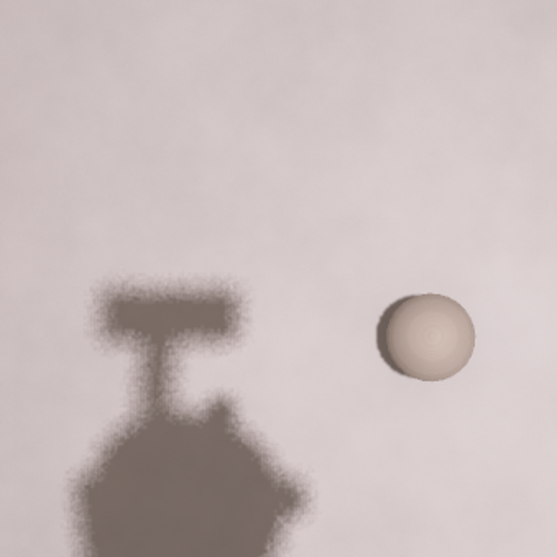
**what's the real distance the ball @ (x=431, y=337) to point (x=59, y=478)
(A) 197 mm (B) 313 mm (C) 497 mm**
(A) 197 mm

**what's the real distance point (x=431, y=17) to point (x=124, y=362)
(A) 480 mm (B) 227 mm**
(B) 227 mm

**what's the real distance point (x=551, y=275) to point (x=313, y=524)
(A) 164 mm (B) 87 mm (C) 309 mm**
(A) 164 mm

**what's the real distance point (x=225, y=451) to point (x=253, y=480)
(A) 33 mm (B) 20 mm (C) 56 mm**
(B) 20 mm

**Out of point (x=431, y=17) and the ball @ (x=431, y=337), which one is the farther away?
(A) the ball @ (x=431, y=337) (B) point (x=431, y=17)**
(B) point (x=431, y=17)

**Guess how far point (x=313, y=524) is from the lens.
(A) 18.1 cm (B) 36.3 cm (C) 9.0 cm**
(B) 36.3 cm

